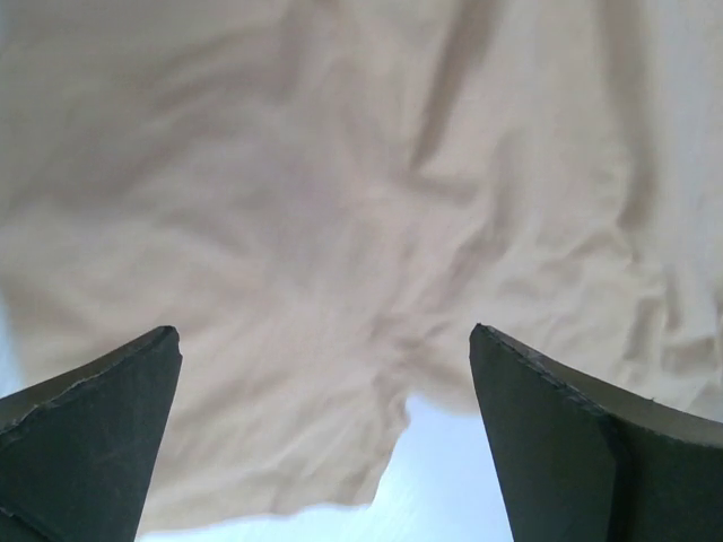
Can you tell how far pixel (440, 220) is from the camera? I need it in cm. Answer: 24.6 centimeters
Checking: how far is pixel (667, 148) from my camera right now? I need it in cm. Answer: 28.5 centimeters
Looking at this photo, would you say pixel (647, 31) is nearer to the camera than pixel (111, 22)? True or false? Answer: False
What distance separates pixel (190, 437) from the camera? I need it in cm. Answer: 24.0 centimeters
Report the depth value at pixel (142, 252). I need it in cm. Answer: 19.7 centimeters
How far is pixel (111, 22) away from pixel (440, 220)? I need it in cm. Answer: 16.1 centimeters
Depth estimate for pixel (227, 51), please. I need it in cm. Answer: 18.2 centimeters
